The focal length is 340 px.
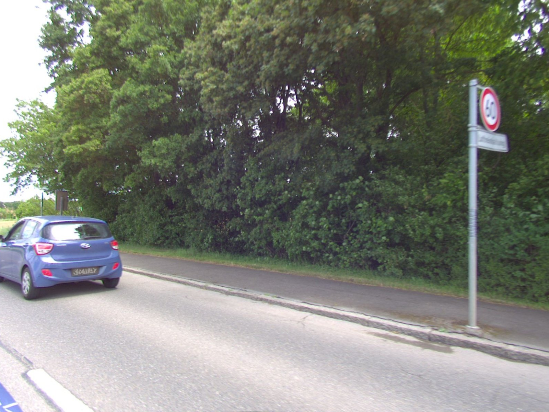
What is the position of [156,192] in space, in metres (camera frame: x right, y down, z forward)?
(-5.06, -0.56, 14.42)

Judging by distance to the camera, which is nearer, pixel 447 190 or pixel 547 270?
pixel 547 270

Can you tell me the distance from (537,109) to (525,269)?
379 centimetres

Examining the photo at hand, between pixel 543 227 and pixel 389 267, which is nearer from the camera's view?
pixel 543 227

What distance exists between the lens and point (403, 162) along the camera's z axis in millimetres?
9110

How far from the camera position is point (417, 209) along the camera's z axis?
9208 mm

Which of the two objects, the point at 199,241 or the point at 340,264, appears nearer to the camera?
the point at 340,264

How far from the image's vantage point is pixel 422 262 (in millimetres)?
8240

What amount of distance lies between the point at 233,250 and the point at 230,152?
4916mm

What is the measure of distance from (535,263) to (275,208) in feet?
20.0

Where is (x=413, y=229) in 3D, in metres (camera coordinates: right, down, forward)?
(3.11, 0.51, 7.92)

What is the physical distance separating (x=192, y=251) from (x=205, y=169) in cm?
362

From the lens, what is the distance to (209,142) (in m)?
12.1

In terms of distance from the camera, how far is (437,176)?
28.0ft

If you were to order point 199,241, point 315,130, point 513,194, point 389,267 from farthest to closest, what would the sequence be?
point 199,241
point 389,267
point 315,130
point 513,194

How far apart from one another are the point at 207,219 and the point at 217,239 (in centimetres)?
112

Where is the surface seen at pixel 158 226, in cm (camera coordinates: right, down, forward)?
(-525, 90, 1520)

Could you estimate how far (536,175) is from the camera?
7207mm

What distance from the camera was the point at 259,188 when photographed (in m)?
10.2

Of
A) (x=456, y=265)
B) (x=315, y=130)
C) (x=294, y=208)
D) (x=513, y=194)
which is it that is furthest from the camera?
(x=294, y=208)

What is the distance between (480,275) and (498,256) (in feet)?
2.05

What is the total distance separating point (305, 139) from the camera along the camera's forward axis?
842 centimetres

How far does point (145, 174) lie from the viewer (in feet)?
45.4
